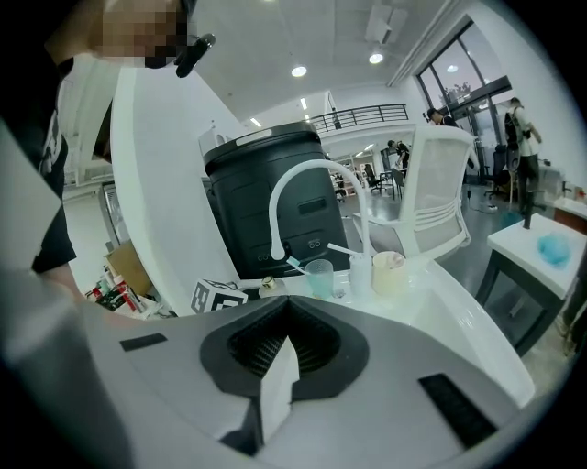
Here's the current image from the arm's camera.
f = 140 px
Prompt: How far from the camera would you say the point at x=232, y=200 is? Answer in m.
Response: About 0.529 m from the camera.

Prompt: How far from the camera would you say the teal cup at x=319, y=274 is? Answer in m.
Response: About 0.354 m from the camera.

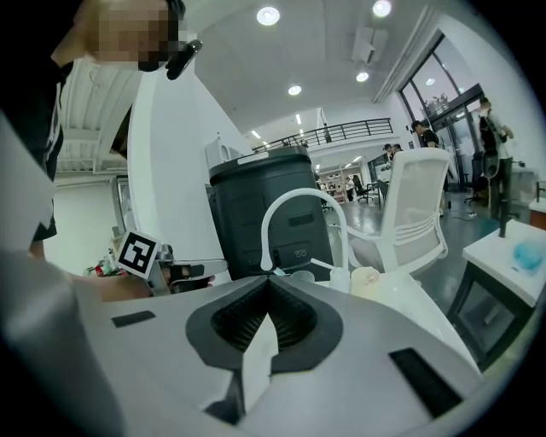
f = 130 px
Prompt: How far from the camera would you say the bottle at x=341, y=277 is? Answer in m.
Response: About 0.304 m from the camera.

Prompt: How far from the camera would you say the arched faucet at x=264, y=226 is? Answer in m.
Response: About 0.291 m from the camera.

